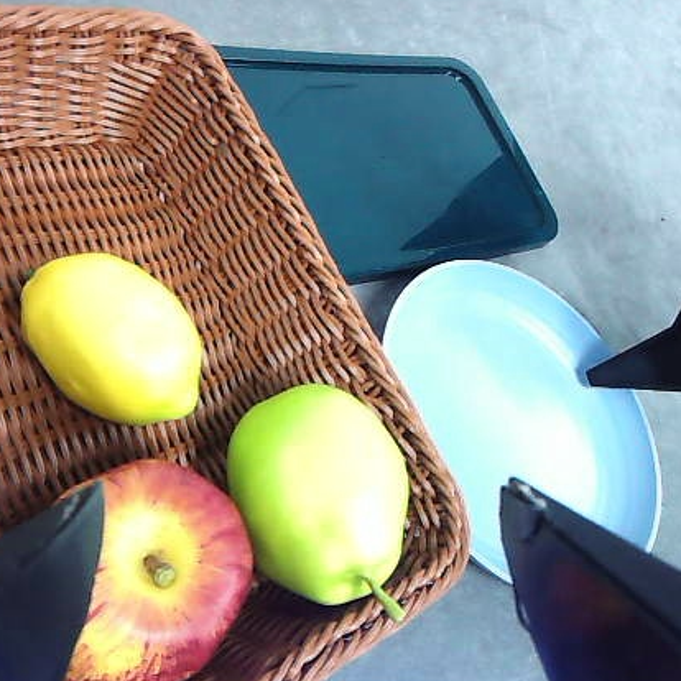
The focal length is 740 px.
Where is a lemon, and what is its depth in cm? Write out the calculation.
Pixel: (114, 338)
Edge pixels: (25, 338), (199, 338)
Size in pixels = 199 - 25 = 174 px
Physical size ~ 6.6 cm
Depth = focal length * physical size / size in pixels = 740 * 6.6 / 174 = 28.1 cm
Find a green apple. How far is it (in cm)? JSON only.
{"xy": [318, 486], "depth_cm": 26.2}
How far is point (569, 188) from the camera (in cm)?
58.3
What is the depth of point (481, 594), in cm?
37.7
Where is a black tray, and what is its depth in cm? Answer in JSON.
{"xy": [392, 157], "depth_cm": 48.9}
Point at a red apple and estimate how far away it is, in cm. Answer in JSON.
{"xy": [163, 569], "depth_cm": 23.5}
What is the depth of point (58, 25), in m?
0.326
